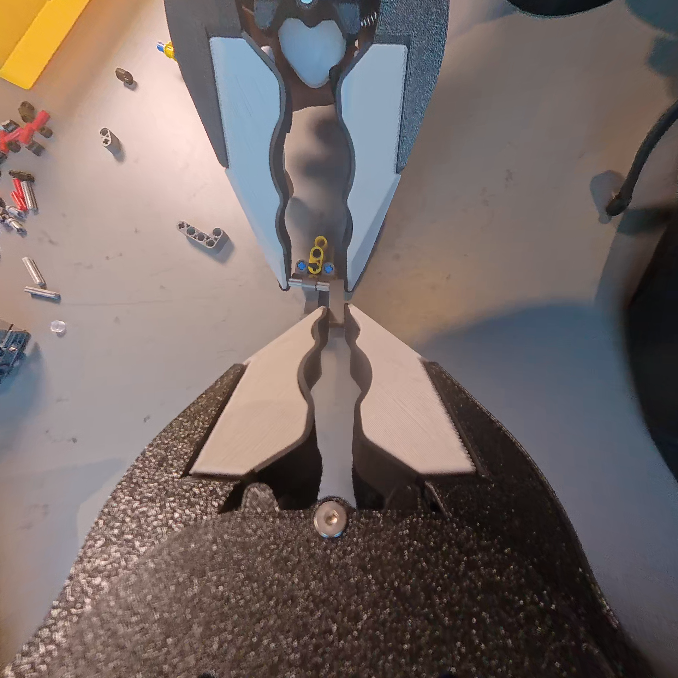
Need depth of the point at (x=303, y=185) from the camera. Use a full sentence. The point at (x=303, y=185) sits 19 cm from the camera.
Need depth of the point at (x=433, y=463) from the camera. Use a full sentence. The point at (x=433, y=463) sits 7 cm from the camera.
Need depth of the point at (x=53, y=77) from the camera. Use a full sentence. The point at (x=53, y=77) sits 22 cm from the camera.
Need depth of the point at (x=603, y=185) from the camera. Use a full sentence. The point at (x=603, y=185) sits 17 cm from the camera.
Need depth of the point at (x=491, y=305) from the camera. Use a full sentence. The point at (x=491, y=305) sits 17 cm from the camera.
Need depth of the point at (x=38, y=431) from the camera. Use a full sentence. The point at (x=38, y=431) sits 19 cm from the camera.
